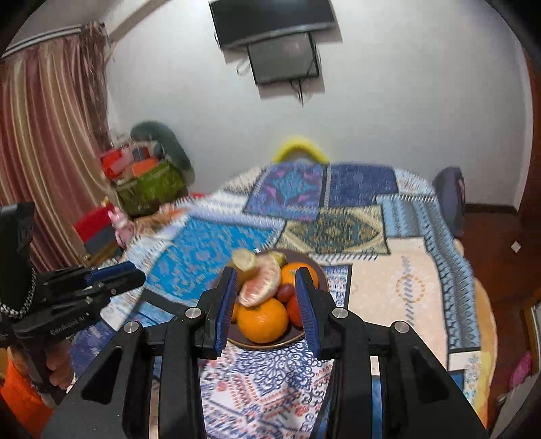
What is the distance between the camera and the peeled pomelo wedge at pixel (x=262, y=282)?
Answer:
0.270 m
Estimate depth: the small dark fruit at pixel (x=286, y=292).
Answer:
0.271 m
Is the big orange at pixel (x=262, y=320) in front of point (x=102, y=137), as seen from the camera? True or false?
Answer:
true
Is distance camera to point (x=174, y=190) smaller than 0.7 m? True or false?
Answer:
false
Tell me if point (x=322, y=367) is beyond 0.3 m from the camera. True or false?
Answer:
false
